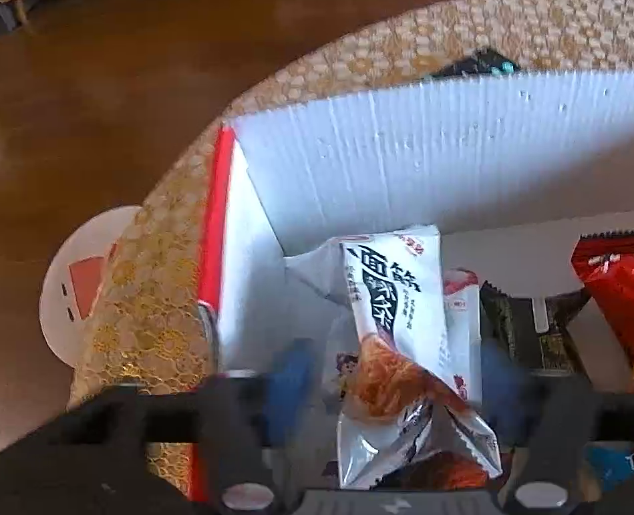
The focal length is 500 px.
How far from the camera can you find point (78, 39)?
1515 mm

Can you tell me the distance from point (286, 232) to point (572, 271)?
0.520ft

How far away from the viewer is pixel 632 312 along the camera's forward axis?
19.2 centimetres

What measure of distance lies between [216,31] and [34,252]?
31.14 inches

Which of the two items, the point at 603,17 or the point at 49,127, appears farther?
the point at 49,127

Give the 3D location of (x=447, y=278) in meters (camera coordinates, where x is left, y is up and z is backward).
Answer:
(-0.063, -0.010, -0.239)

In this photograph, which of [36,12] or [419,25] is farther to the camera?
[36,12]

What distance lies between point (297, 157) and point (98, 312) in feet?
0.570

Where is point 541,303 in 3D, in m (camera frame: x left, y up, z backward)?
(-0.102, -0.022, -0.213)

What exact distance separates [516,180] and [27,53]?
6.477 feet

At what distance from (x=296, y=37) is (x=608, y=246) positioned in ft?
3.954

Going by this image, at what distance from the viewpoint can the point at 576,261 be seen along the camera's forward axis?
0.691 feet

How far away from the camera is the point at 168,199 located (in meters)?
0.339

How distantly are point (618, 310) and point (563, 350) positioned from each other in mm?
34

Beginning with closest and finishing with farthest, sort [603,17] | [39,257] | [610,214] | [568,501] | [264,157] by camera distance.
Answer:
[568,501] → [264,157] → [610,214] → [603,17] → [39,257]

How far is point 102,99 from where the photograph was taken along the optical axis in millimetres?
1297

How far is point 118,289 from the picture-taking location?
30.8 cm

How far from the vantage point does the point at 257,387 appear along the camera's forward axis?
0.101m

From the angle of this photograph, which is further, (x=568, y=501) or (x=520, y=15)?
(x=520, y=15)

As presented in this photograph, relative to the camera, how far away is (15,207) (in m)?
1.165

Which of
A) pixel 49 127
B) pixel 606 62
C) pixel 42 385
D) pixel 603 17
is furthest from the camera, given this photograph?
pixel 49 127

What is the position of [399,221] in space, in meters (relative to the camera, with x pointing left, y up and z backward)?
(-0.044, 0.019, -0.265)

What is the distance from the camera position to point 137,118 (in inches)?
47.70
